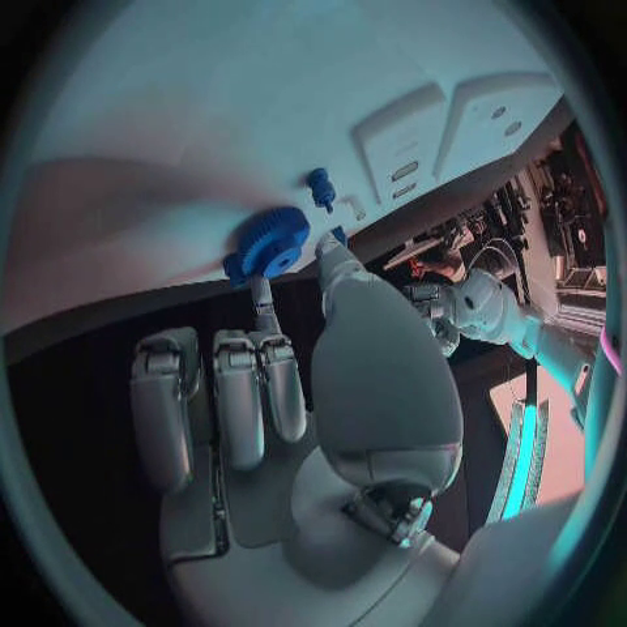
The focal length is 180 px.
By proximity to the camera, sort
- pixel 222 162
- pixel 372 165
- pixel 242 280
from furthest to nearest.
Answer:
pixel 242 280
pixel 372 165
pixel 222 162

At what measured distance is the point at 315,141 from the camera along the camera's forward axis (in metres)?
0.070

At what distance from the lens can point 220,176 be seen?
6.5cm

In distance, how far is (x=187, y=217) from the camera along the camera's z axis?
7.4cm

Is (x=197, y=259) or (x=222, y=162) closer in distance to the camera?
(x=222, y=162)

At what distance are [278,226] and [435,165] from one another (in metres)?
0.144

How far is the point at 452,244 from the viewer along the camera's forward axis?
3.330 feet

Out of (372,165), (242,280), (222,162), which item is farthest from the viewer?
(242,280)

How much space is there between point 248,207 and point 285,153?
0.036m

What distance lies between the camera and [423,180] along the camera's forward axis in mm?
133

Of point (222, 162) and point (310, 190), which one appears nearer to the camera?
point (222, 162)

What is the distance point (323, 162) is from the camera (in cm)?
8.7

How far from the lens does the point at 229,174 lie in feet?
0.218

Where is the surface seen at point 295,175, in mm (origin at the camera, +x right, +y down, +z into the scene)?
(-7, -63, 89)

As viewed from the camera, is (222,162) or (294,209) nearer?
(222,162)

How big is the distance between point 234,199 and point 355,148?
72 millimetres

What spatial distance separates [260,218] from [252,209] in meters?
0.013

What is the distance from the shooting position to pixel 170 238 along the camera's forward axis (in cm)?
7.9

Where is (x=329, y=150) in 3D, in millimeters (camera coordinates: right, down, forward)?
(12, -71, 79)

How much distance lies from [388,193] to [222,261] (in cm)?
15.6

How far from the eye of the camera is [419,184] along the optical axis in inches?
5.47

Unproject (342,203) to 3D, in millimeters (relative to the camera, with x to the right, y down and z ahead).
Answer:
(30, -78, 141)

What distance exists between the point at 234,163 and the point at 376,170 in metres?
0.089
